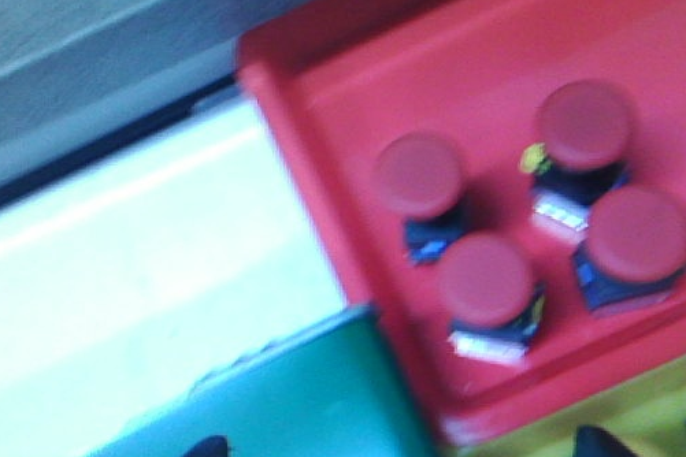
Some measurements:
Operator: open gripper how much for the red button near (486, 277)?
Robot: around 3.5 cm
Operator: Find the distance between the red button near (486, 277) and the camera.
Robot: around 25.5 cm
